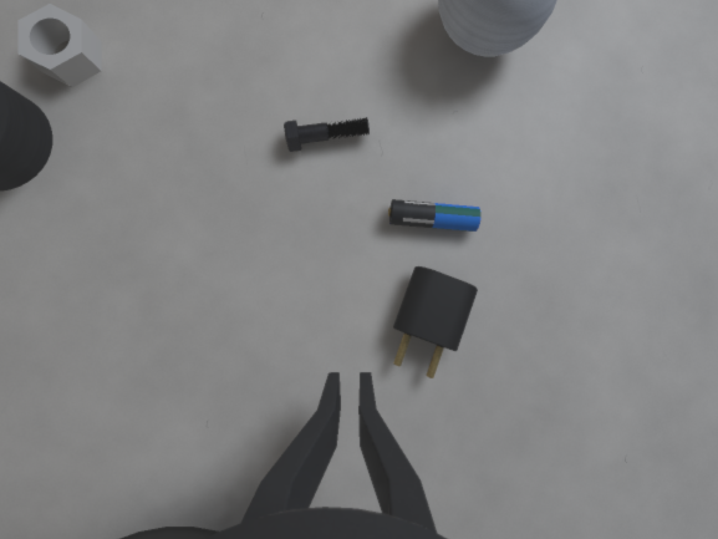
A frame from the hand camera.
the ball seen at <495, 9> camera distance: 0.19 meters.
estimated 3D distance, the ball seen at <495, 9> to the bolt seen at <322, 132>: 0.10 meters.
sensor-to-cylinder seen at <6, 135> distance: 0.20 meters.
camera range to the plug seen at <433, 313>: 0.20 meters.
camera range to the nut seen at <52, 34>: 0.22 meters.
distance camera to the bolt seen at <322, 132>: 0.22 meters.
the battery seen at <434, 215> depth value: 0.21 meters.
